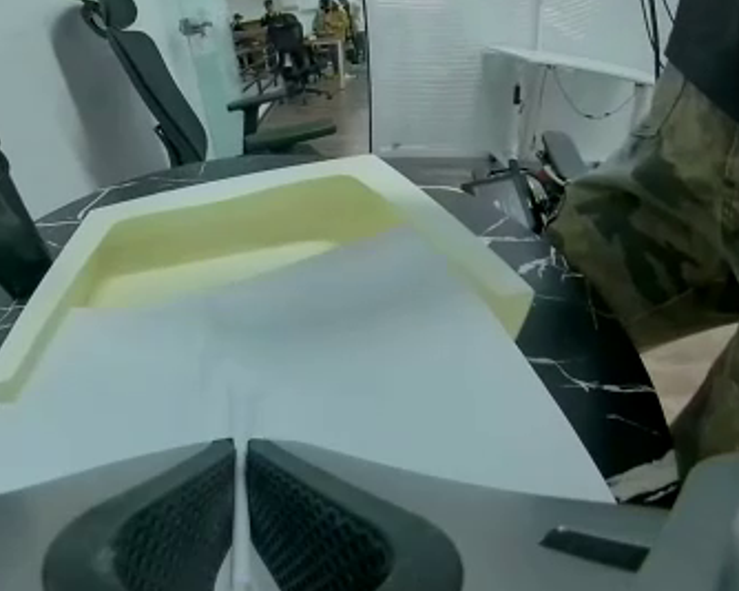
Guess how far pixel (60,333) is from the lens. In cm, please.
15.3 centimeters.
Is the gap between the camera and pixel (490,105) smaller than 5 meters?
Yep.
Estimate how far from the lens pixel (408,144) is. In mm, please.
2328 millimeters.
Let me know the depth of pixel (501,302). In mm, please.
200 millimeters.
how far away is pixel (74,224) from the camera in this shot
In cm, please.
36.0 centimeters.
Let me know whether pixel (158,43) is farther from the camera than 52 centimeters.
Yep.
